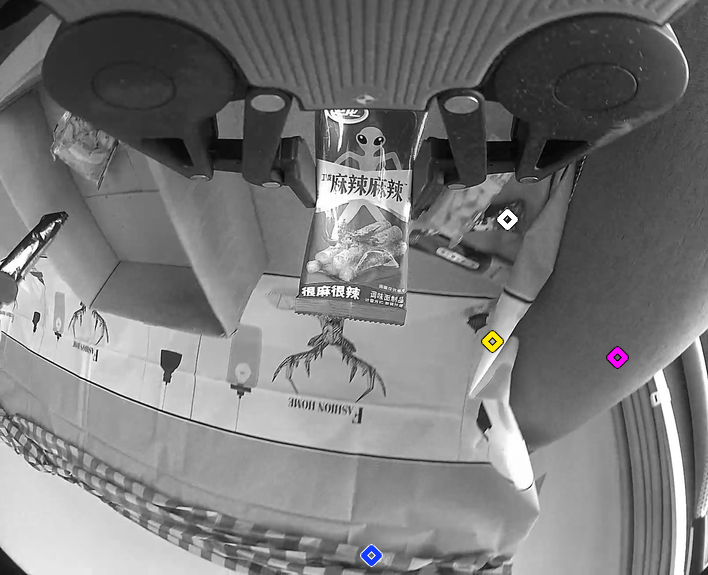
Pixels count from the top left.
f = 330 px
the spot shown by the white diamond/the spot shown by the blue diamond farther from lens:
The spot shown by the blue diamond.
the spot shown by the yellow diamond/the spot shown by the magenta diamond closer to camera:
The spot shown by the magenta diamond.
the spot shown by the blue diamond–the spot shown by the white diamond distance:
20.6 inches.
